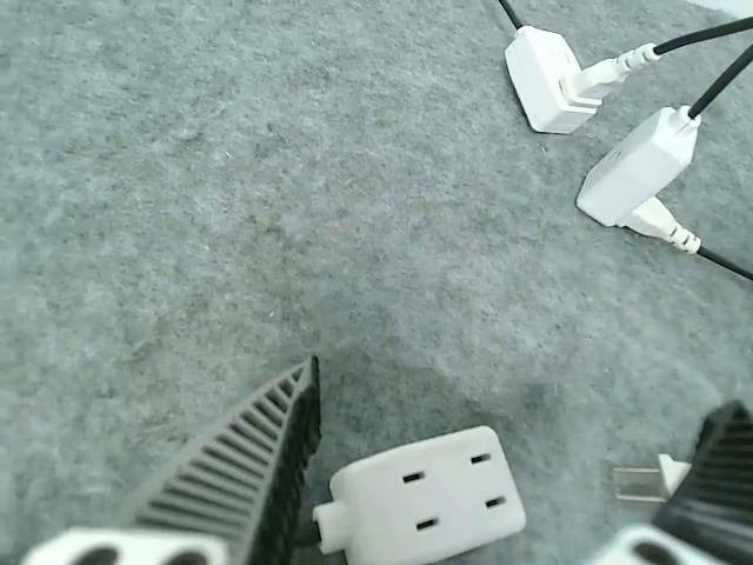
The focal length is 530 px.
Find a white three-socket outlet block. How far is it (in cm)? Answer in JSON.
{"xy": [418, 493], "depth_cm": 14.3}
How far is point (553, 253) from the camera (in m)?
0.232
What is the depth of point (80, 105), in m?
0.188
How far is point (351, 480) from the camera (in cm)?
14.2
